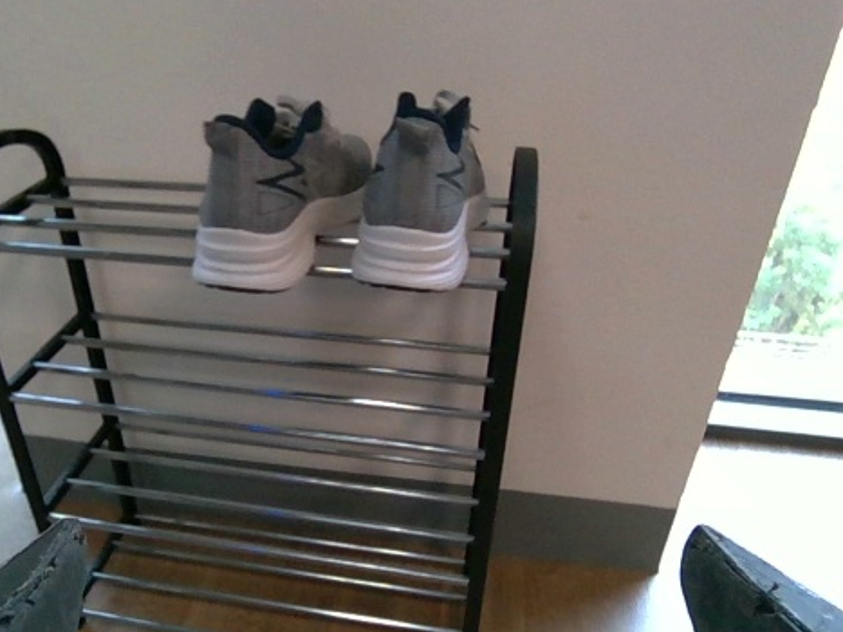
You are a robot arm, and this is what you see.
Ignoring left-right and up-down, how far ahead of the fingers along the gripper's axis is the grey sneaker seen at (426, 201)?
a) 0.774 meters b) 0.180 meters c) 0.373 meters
c) 0.373 meters
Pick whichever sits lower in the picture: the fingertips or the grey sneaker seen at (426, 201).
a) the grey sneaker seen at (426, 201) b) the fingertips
b) the fingertips
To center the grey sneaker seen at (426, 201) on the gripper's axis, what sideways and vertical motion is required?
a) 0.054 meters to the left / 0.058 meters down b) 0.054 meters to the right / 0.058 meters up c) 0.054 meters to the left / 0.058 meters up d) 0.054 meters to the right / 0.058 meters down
d) 0.054 meters to the right / 0.058 meters down
